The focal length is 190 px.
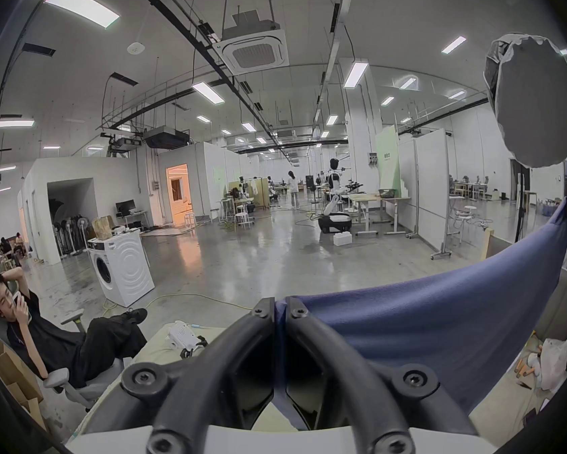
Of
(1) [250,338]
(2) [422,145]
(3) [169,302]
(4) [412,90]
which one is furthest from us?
(4) [412,90]

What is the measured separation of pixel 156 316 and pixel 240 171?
610.9 cm

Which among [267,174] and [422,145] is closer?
[422,145]

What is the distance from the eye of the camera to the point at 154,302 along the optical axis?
6.163ft

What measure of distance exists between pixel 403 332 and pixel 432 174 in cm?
310.9

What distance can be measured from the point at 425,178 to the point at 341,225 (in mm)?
1856

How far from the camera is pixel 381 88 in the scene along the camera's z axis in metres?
4.771

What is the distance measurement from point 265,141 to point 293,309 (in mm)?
7481

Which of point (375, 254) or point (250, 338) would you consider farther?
point (375, 254)

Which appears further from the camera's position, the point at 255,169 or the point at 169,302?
the point at 255,169

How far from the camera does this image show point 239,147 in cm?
685.8

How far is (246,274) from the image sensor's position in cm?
260.4

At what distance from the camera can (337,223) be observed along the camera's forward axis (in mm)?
3745

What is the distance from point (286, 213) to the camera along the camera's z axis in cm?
652.8

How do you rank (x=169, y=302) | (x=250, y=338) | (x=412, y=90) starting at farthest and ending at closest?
(x=412, y=90)
(x=169, y=302)
(x=250, y=338)

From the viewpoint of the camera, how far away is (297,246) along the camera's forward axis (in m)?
3.519

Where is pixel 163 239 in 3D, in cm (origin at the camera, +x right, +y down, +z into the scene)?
(-352.5, 40.6, 490.6)

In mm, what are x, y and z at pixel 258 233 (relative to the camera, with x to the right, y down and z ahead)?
(-602, 150, 4619)

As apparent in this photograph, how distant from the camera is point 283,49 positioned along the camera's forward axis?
6.732 feet

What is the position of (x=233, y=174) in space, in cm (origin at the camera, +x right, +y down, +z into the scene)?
(-190.5, -200.4, 691.5)

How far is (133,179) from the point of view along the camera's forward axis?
224.47 inches

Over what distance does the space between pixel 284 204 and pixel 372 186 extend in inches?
123.78

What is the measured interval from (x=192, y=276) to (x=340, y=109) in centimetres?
656.9
